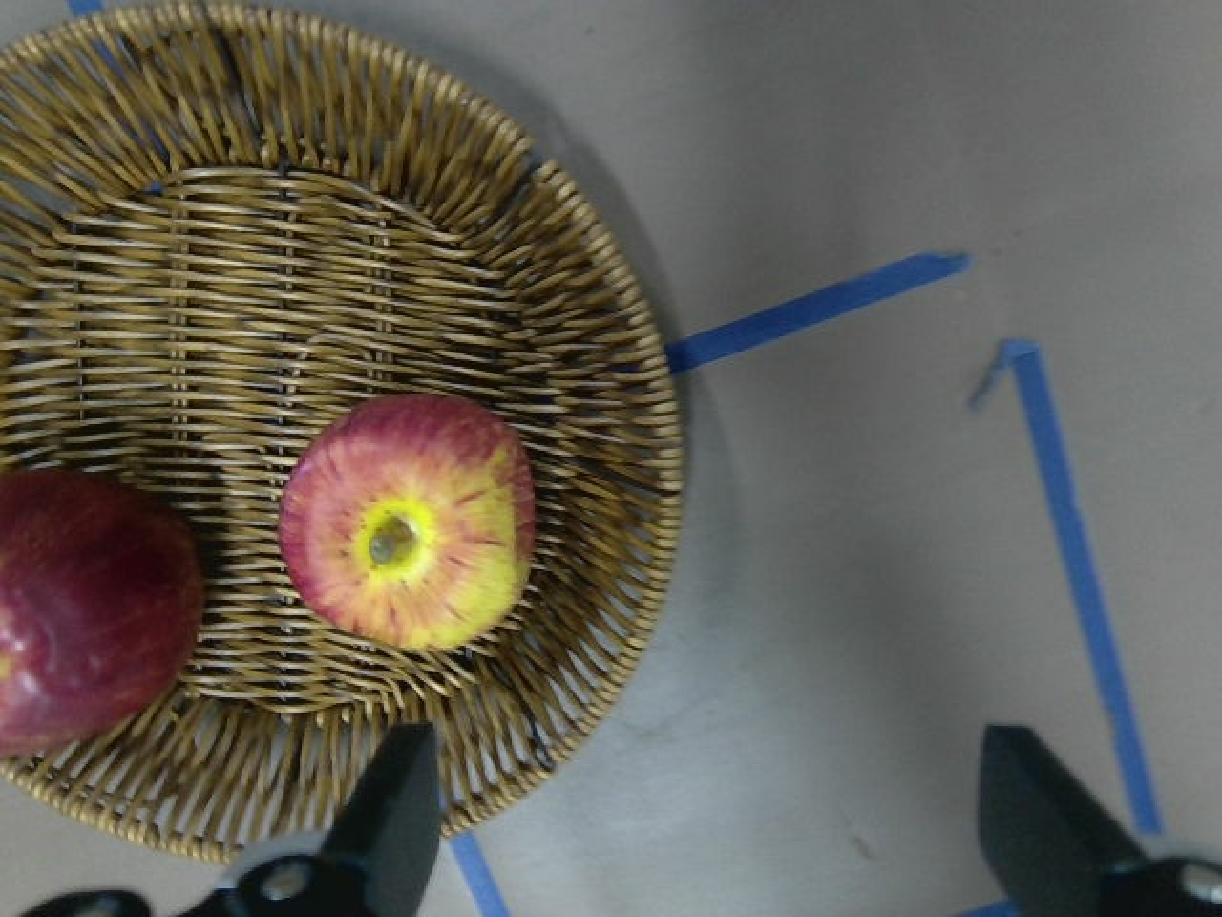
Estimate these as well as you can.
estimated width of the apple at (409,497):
3 inches
